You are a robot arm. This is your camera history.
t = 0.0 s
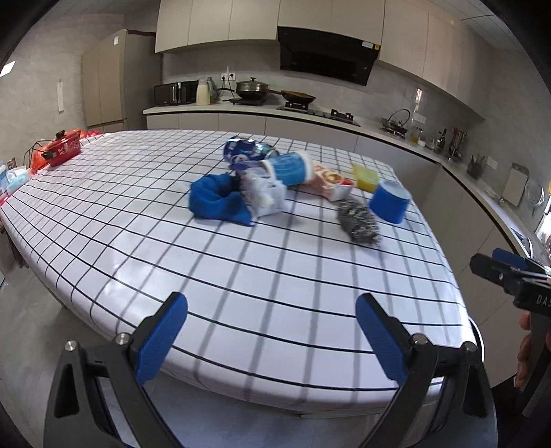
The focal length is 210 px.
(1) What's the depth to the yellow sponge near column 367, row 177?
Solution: 41.2 cm
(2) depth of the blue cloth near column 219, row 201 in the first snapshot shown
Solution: 27.4 cm
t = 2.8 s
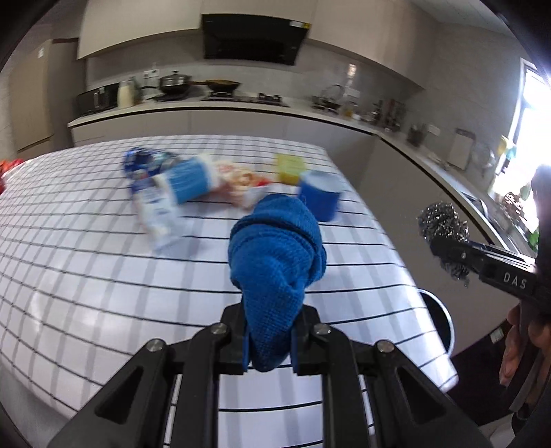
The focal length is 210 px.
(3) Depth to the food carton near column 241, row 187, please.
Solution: 29.9 cm
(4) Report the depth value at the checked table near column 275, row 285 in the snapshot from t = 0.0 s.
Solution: 21.3 cm
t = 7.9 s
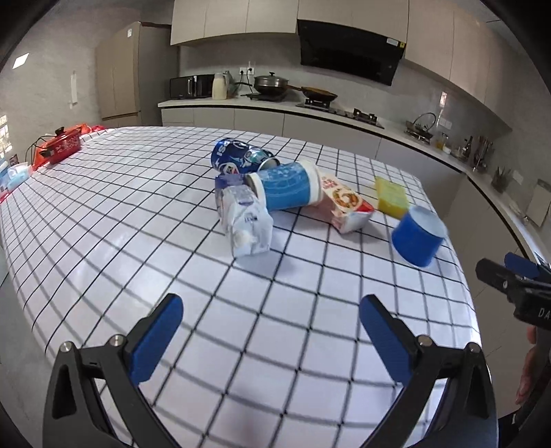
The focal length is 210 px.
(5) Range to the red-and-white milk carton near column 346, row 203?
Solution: 26.5 cm
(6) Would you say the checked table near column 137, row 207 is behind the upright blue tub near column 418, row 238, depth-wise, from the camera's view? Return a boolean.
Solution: true
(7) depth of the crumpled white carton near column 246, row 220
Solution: 19.2 cm
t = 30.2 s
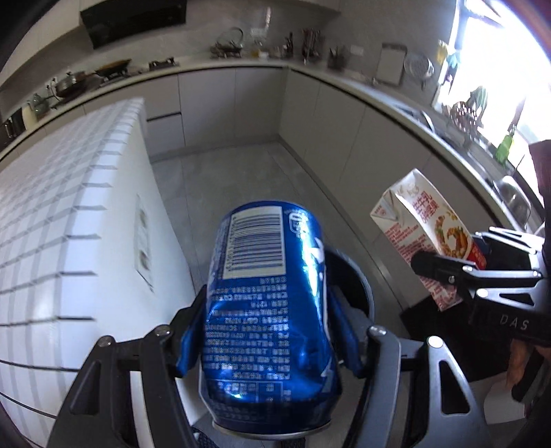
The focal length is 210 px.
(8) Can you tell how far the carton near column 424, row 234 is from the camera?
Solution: 12.2 cm
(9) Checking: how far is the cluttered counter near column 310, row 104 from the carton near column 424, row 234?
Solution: 145.1 cm
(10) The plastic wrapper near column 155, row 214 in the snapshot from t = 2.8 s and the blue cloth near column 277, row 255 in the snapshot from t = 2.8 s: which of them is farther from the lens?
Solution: the plastic wrapper
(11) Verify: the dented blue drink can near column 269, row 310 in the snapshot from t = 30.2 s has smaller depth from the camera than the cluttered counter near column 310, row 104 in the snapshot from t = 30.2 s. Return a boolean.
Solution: true
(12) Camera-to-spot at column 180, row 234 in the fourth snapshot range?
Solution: 115.7 cm
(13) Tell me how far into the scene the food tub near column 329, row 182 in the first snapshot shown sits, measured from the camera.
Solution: 35.5 cm
